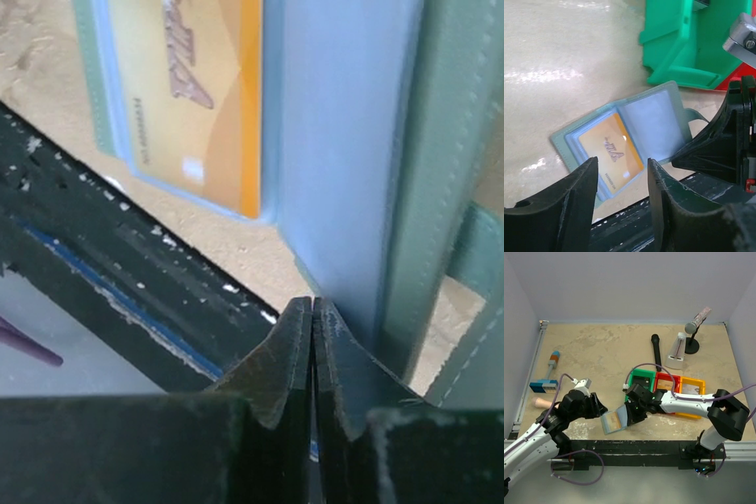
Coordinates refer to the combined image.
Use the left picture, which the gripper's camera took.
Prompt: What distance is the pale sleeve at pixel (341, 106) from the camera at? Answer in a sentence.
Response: The pale sleeve at pixel (341, 106) has a depth from the camera of 5 inches.

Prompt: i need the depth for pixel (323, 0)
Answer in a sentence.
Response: Looking through the camera, pixel (323, 0) is about 4 inches away.

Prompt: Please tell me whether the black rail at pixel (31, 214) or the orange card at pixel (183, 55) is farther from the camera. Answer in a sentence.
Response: Comparing the black rail at pixel (31, 214) with the orange card at pixel (183, 55), the object at greater depth is the black rail.

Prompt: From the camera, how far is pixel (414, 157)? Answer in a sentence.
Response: In this image, the depth of pixel (414, 157) is roughly 4 inches.

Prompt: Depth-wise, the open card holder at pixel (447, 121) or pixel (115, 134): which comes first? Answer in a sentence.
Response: Of pixel (115, 134) and the open card holder at pixel (447, 121), the one nearer the lens is the open card holder at pixel (447, 121).

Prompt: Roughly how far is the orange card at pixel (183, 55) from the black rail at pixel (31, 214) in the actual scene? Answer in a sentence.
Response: The vector from the orange card at pixel (183, 55) to the black rail at pixel (31, 214) has a length of 6 inches.

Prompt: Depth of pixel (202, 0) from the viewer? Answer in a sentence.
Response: Relative to the camera, pixel (202, 0) sits at a depth of 6 inches.

